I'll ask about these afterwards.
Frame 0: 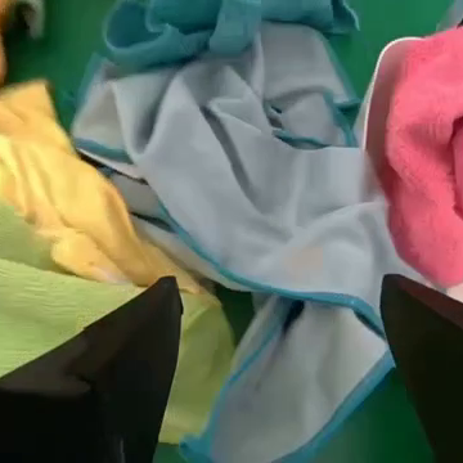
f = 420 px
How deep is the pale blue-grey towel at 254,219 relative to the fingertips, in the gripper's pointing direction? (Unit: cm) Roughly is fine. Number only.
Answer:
16
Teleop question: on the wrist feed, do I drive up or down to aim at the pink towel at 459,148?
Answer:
up
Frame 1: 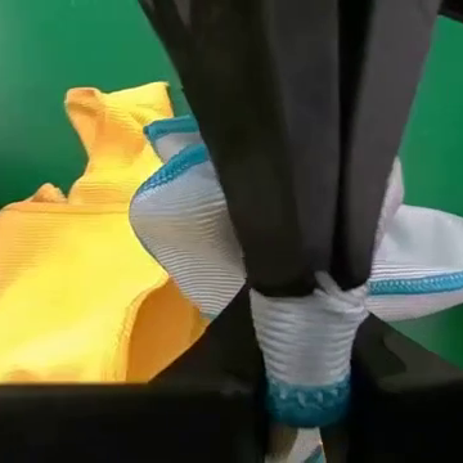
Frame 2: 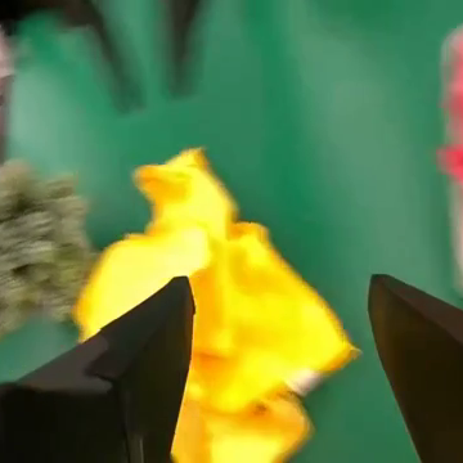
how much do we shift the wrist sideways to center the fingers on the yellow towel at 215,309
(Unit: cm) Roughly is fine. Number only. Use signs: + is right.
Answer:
-3
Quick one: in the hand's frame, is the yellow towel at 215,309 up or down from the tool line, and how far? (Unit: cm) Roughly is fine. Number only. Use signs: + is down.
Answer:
11
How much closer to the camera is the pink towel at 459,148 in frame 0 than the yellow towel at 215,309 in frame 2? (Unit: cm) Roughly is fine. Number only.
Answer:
10
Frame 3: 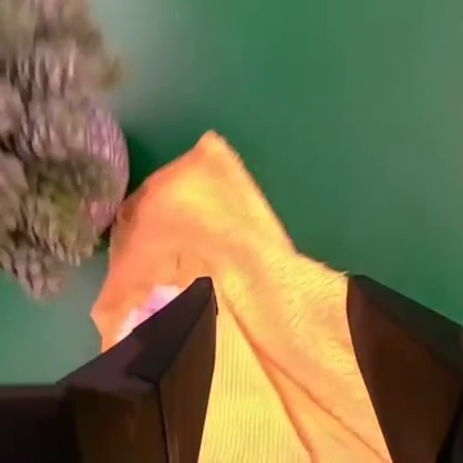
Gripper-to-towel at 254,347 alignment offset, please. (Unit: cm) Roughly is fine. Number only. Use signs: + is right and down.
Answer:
(0, 5)
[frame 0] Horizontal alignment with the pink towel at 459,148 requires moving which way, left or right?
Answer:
right
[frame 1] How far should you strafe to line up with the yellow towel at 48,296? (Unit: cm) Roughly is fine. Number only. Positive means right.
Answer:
-10
